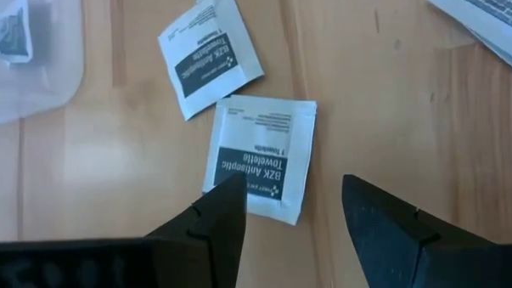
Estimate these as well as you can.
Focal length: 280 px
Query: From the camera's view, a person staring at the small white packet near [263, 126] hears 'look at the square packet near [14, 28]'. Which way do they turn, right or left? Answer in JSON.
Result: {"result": "left"}
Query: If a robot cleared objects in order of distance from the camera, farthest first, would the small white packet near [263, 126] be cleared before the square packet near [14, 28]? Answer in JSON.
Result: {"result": "no"}
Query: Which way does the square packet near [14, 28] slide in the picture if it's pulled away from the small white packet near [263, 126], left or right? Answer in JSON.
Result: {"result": "left"}
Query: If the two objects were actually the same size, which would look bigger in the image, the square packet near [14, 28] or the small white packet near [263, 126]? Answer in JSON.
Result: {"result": "the small white packet"}
